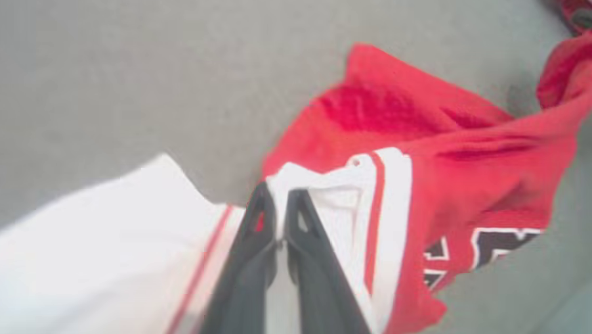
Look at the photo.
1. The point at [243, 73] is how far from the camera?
Depth: 226 mm.
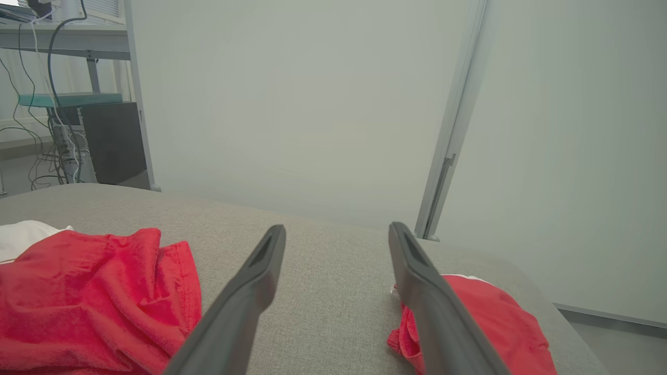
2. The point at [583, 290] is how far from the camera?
Depth: 800 mm.
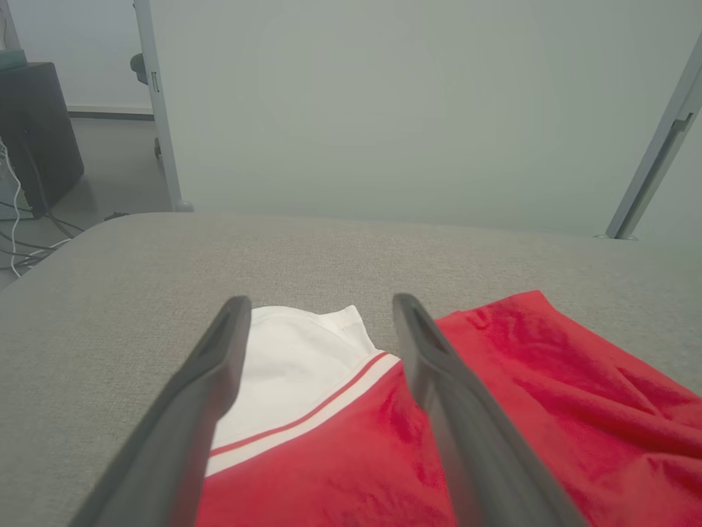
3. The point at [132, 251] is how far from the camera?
Depth: 391 mm.
